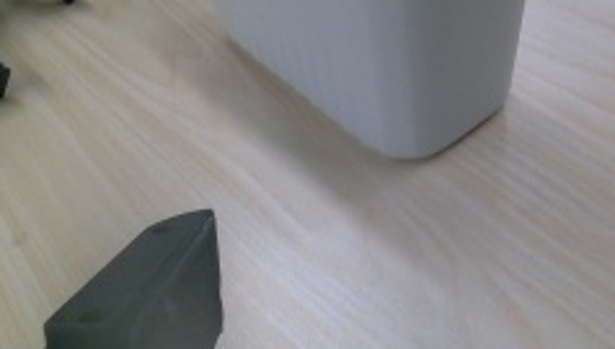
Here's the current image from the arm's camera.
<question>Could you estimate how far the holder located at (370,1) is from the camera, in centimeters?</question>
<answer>16.4cm</answer>
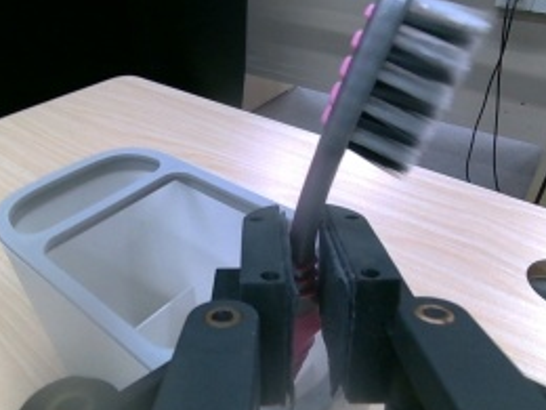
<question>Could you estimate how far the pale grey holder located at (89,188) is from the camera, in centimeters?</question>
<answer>20.5cm</answer>
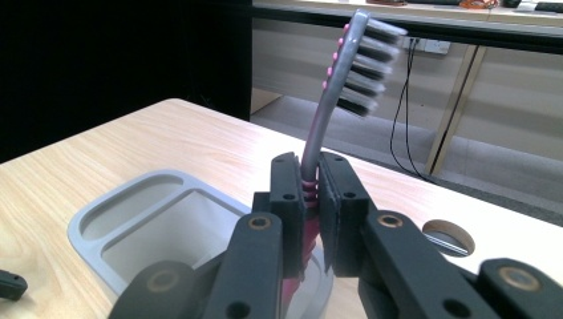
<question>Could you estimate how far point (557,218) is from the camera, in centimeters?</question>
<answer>123.6cm</answer>
